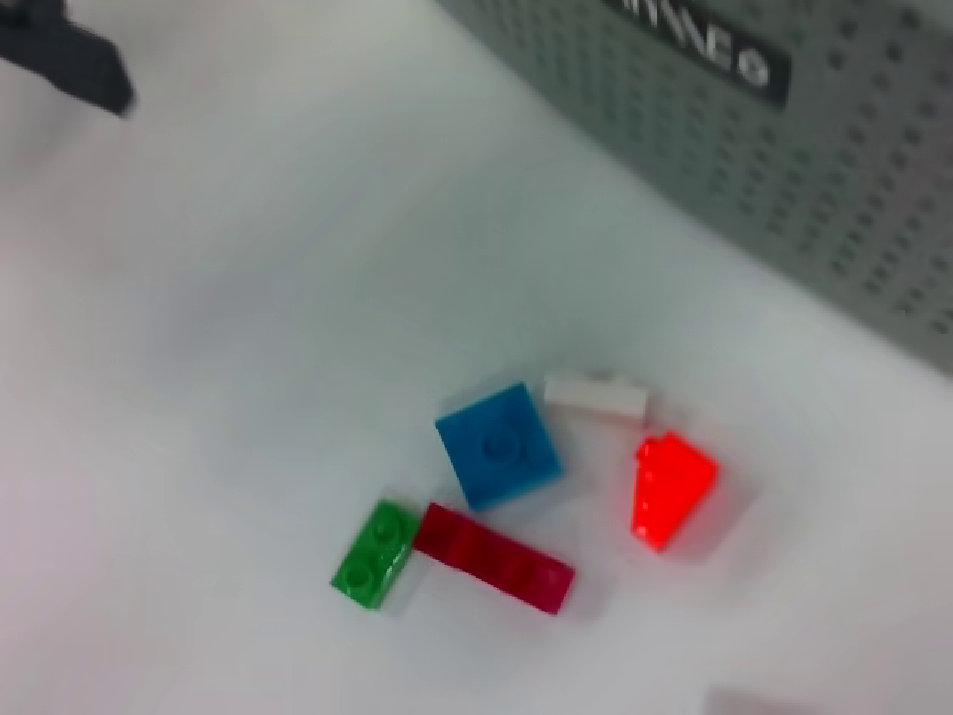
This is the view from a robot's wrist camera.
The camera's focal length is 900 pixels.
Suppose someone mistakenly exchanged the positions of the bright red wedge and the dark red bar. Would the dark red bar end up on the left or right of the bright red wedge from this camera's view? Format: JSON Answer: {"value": "right"}
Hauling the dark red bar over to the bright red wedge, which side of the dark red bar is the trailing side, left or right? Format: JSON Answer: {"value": "left"}
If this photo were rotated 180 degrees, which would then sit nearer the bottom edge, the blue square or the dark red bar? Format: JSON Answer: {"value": "the blue square"}
